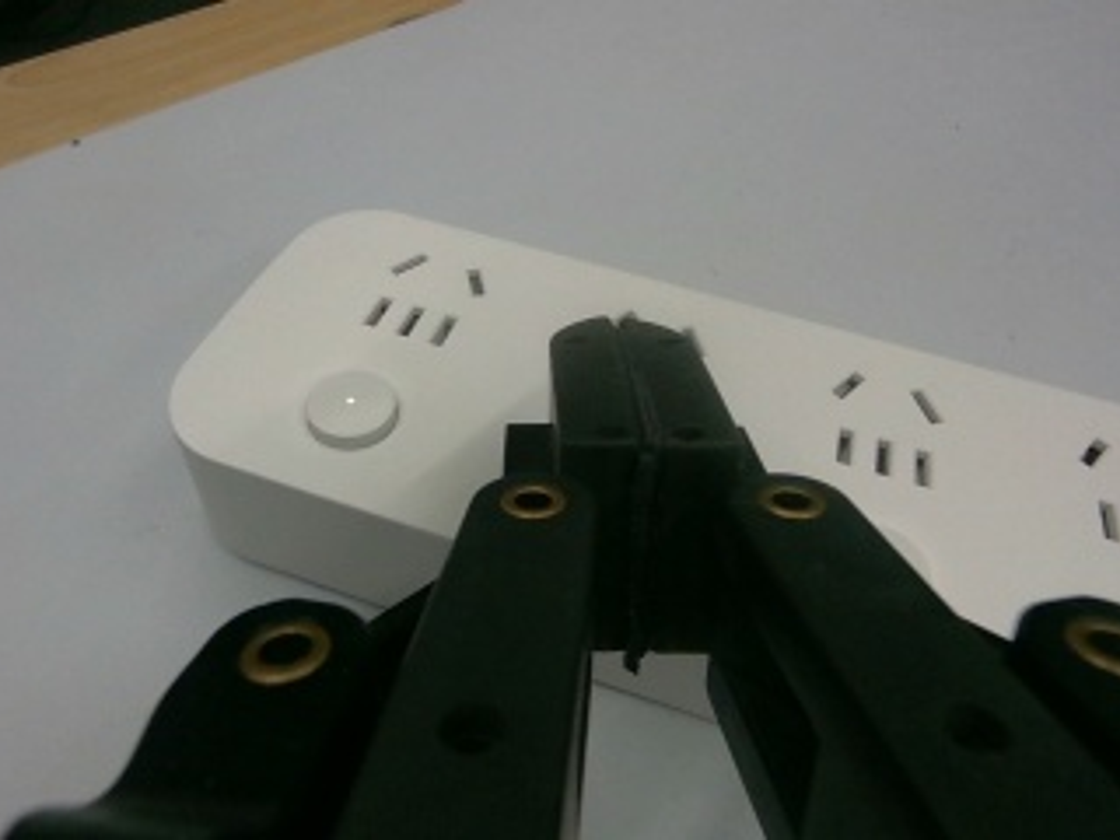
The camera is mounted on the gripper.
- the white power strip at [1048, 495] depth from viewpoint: 12.5cm.
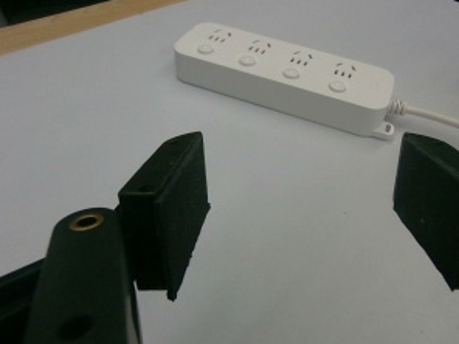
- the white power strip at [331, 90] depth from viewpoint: 28.9cm.
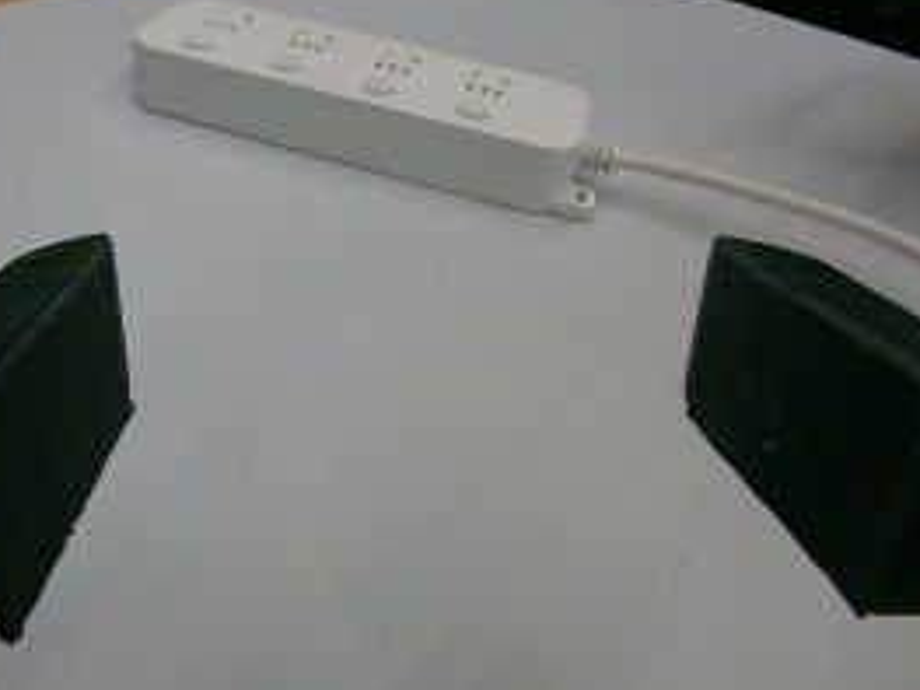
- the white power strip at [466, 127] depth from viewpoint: 30.7cm.
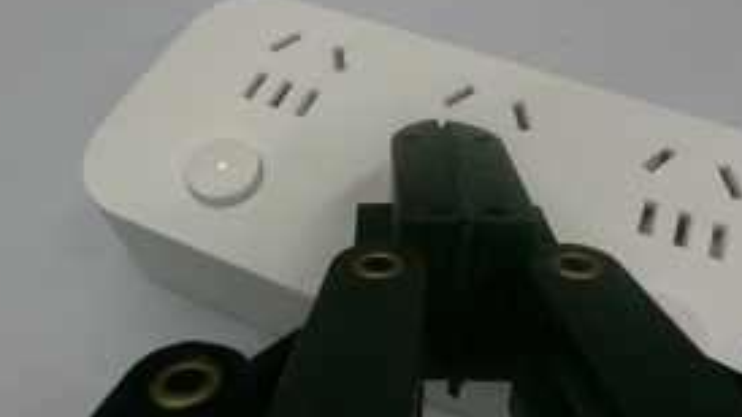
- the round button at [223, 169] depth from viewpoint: 11.7cm.
